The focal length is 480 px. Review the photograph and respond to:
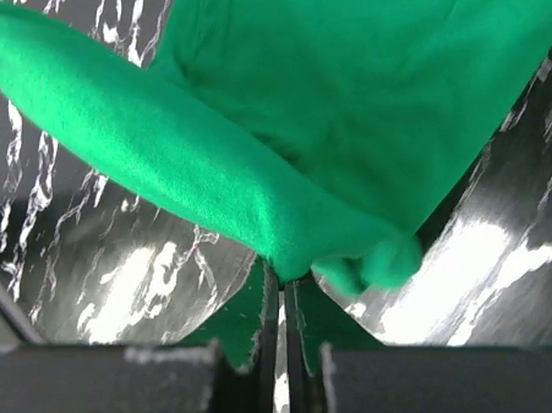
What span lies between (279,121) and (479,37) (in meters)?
0.116

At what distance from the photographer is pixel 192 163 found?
159 mm

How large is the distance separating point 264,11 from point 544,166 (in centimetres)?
17.6

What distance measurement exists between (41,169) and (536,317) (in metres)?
0.411

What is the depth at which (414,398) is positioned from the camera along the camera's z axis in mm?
31

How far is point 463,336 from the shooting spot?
10.28 inches

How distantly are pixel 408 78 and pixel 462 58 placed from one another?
0.092 feet

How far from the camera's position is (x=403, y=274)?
10.51 inches

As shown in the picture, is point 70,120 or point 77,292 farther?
point 77,292

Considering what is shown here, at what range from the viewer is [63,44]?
0.634ft

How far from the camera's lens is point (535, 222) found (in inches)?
9.11

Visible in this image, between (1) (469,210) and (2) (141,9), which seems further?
(2) (141,9)

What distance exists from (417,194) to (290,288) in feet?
0.519

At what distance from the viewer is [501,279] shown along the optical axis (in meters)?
0.245

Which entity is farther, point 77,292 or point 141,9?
point 77,292

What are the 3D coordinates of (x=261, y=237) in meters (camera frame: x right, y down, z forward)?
(-0.004, 0.009, 0.141)

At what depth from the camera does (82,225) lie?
16.62 inches

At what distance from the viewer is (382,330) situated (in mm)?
286

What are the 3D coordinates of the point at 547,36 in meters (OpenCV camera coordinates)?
(0.123, -0.077, 0.210)

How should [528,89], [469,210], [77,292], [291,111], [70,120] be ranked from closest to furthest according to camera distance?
[70,120] → [528,89] → [469,210] → [291,111] → [77,292]

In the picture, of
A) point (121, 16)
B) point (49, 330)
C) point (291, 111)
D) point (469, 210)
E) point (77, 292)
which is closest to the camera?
point (469, 210)

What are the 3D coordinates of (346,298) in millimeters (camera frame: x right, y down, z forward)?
(44, 57, 295)

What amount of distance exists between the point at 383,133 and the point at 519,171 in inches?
2.75
